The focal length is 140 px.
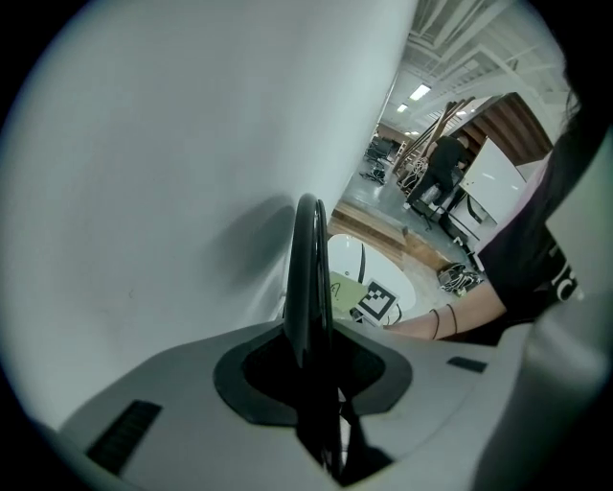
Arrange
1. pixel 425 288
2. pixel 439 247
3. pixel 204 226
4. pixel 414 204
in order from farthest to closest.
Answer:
pixel 414 204 → pixel 439 247 → pixel 425 288 → pixel 204 226

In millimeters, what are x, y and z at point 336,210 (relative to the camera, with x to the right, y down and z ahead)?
(337, -458, 1735)

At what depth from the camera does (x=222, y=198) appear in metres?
0.084

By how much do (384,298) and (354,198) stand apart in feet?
5.331

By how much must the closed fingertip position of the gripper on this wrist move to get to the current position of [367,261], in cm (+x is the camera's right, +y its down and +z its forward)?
(33.6, 2.9, 71.2)

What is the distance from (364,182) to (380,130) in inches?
161.02

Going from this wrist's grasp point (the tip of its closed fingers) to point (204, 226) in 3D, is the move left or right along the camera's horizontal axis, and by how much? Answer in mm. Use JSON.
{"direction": "left", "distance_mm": 75}

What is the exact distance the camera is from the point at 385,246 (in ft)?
5.489

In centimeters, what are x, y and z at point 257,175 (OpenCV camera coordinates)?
(-4.2, -5.8, 10.6)

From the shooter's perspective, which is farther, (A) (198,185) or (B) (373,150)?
(B) (373,150)

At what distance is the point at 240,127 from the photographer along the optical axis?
0.065 m

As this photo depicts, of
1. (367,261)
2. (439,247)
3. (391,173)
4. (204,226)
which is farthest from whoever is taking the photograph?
(391,173)

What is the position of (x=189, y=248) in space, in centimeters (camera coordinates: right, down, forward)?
(-7.5, 0.1, 7.5)

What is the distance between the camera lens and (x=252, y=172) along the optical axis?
99mm

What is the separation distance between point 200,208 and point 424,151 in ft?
13.717

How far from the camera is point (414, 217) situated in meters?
2.162

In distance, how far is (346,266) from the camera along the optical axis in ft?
2.340

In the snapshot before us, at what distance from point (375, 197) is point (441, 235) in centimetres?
139.9

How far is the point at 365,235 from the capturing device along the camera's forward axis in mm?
1705

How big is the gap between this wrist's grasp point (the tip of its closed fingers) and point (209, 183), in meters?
0.118

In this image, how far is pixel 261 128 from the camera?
0.080m

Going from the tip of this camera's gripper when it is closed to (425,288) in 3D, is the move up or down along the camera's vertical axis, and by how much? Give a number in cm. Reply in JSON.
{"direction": "down", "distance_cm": 48.1}

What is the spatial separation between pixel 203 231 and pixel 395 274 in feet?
3.329

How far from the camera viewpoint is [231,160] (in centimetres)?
7.4

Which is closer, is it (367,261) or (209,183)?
(209,183)

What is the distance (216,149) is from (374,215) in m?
2.093
